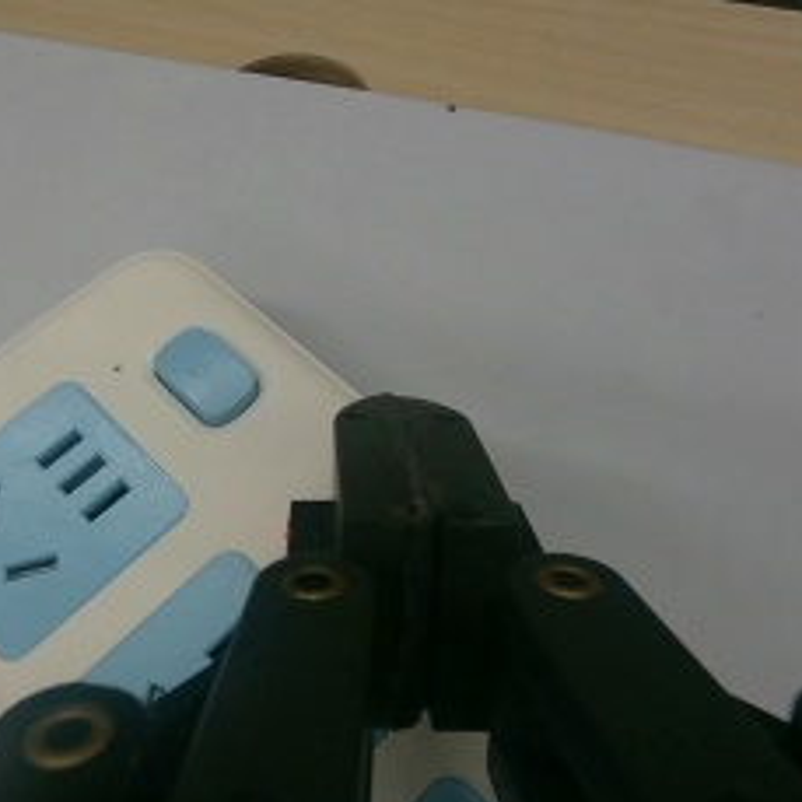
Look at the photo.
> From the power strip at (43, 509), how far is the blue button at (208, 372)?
About 33 millimeters, straight-line.
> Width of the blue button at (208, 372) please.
Roughly 12 millimeters.
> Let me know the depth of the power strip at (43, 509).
About 117 millimeters from the camera.
